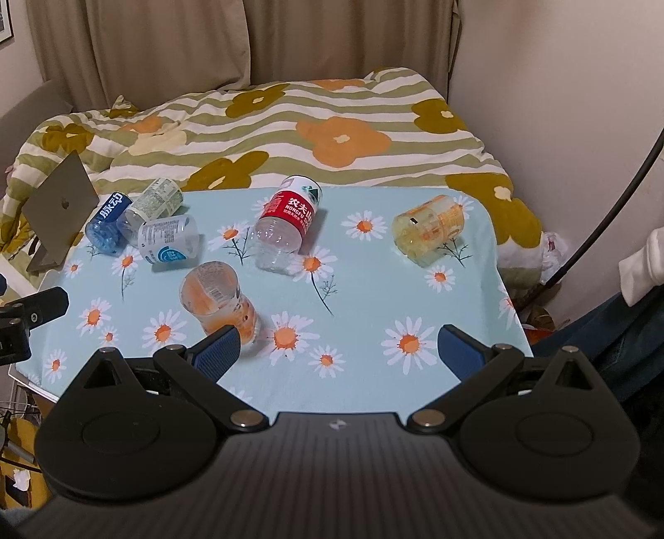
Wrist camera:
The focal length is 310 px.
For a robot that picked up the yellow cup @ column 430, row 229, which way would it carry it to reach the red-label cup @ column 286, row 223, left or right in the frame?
left
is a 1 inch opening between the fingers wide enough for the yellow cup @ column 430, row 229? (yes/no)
no
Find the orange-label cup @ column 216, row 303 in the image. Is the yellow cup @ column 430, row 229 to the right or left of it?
right
